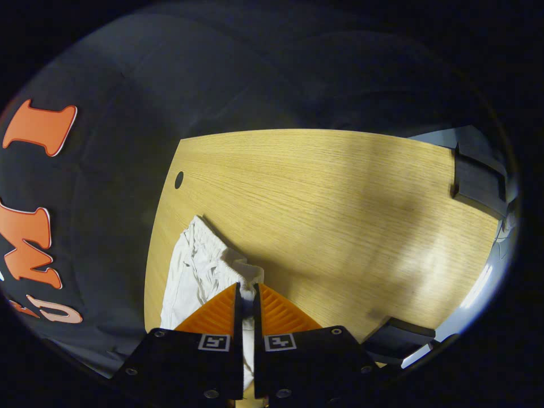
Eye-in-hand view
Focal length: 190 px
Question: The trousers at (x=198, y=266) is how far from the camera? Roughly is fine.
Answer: About 11 inches from the camera.

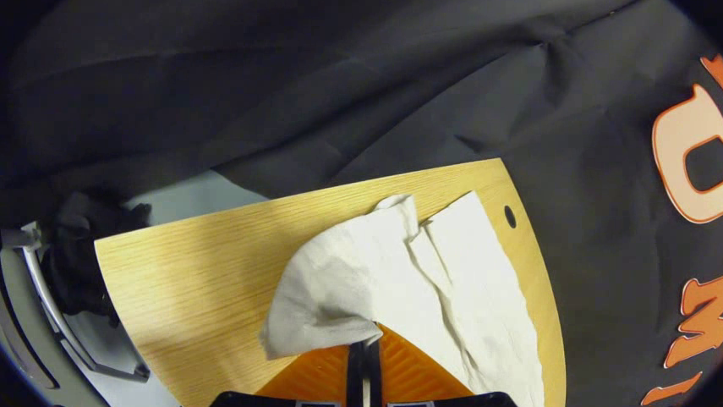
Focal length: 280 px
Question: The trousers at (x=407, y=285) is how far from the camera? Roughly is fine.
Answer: About 9 inches from the camera.

